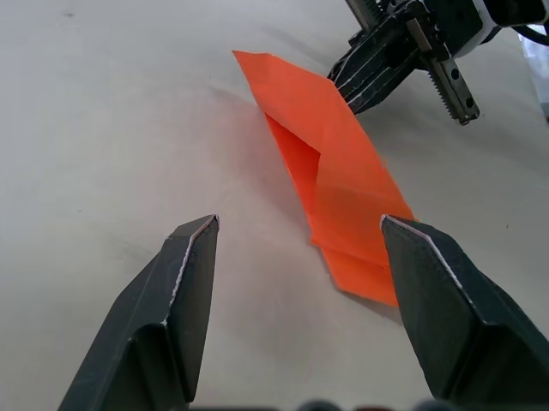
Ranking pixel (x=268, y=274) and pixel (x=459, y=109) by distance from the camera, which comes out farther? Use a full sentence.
Of pixel (x=268, y=274) and pixel (x=459, y=109), the more distant from the viewpoint is pixel (x=459, y=109).

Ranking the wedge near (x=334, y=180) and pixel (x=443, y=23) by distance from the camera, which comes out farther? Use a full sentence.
Of the wedge near (x=334, y=180) and pixel (x=443, y=23), the more distant from the viewpoint is pixel (x=443, y=23).

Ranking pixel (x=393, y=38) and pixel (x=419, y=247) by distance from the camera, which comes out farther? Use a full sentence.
Of pixel (x=393, y=38) and pixel (x=419, y=247), the more distant from the viewpoint is pixel (x=393, y=38).

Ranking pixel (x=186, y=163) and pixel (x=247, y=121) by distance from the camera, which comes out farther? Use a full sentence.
Of pixel (x=186, y=163) and pixel (x=247, y=121), the more distant from the viewpoint is pixel (x=247, y=121).

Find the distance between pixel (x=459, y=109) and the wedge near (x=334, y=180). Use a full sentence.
The real-world distance between pixel (x=459, y=109) and the wedge near (x=334, y=180) is approximately 108 millimetres.

